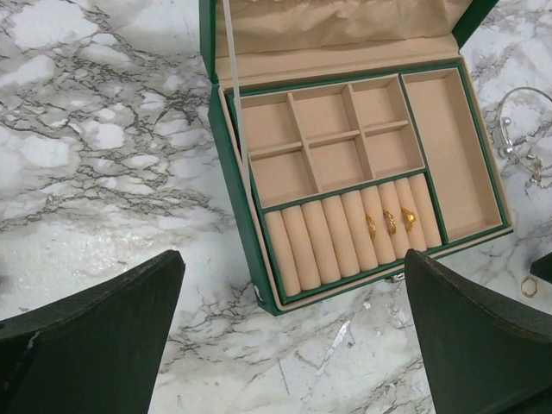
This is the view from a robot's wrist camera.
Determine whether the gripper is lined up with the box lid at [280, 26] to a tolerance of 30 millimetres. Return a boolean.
true

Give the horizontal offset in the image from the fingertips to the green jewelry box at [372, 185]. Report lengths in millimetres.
57 to the right

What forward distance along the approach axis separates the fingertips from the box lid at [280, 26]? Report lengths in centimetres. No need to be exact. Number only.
18

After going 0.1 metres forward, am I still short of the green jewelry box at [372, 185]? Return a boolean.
true

